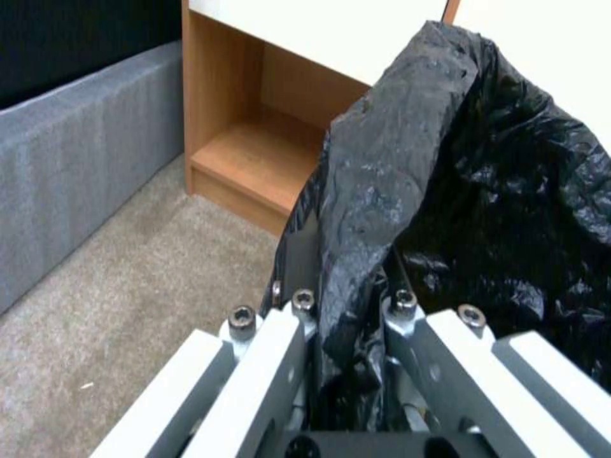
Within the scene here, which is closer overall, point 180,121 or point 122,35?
point 122,35

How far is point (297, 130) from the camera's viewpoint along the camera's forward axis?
0.770 m

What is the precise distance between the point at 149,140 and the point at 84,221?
0.538 feet

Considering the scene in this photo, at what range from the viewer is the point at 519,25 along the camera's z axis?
36.7 centimetres

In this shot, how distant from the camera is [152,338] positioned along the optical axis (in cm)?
44.2

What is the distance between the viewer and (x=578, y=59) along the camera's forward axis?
36.3 cm

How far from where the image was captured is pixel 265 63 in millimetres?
787

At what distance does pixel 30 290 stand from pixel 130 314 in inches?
5.56

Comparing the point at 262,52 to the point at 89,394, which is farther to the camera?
the point at 262,52

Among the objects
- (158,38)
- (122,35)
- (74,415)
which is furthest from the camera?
(158,38)

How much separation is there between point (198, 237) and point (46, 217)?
220mm

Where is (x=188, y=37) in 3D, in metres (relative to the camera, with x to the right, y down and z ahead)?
(-0.187, -0.232, 0.502)

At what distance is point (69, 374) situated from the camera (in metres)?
0.391

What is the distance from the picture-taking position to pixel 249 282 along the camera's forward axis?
0.541m

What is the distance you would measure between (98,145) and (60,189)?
7.6 cm

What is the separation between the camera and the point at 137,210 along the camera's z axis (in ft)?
1.912

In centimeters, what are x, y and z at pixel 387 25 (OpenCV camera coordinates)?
(10.6, -19.3, 39.4)

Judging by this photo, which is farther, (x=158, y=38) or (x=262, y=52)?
(x=262, y=52)

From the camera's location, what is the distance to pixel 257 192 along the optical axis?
0.589 meters

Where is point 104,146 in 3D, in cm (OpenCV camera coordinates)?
(-32.1, -9.9, 49.9)

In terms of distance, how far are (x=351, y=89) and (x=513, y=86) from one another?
611 millimetres

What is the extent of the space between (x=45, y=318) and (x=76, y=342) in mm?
56

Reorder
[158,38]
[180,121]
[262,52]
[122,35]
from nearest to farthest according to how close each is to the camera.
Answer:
[122,35], [158,38], [180,121], [262,52]
